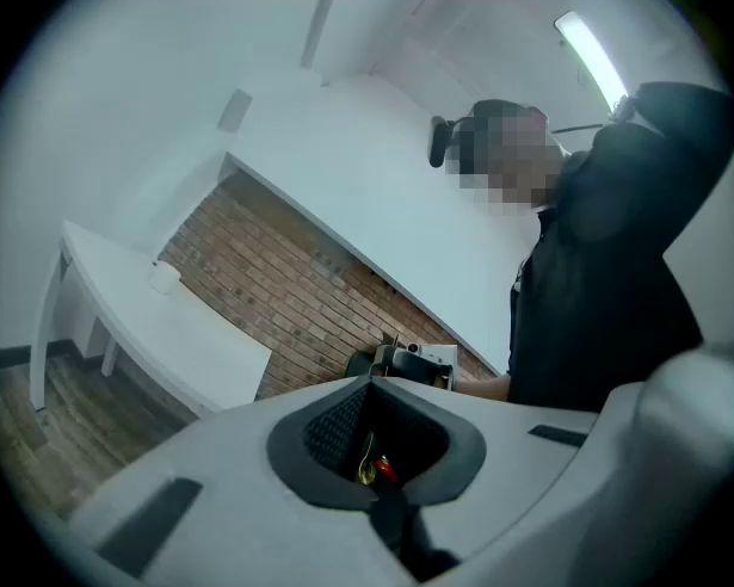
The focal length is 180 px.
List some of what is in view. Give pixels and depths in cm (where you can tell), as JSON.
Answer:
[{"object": "brick wall", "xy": [285, 296], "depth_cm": 87.4}, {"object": "small white cup", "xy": [165, 276]}, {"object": "white table", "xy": [176, 337]}]

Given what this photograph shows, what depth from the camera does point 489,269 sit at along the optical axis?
1419 mm

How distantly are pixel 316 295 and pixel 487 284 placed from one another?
1379 millimetres

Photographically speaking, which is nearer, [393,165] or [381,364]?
[381,364]

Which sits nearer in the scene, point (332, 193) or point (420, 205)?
point (332, 193)

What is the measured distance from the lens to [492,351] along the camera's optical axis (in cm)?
136.2

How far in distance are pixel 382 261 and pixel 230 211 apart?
0.872 metres

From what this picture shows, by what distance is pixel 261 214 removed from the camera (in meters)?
0.846

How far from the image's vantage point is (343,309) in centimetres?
99.5

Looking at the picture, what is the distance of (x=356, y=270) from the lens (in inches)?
41.19

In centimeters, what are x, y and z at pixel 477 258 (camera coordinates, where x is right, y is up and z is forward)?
(92.6, 29.1, 134.5)

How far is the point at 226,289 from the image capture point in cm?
75.3

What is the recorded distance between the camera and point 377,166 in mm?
1001

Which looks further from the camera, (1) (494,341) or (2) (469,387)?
(1) (494,341)

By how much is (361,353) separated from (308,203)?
774 mm

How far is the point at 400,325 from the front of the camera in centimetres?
114.2

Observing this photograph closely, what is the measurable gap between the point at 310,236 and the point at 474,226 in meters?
1.351

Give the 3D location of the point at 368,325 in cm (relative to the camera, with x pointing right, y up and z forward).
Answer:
(0.7, -18.7, 104.9)
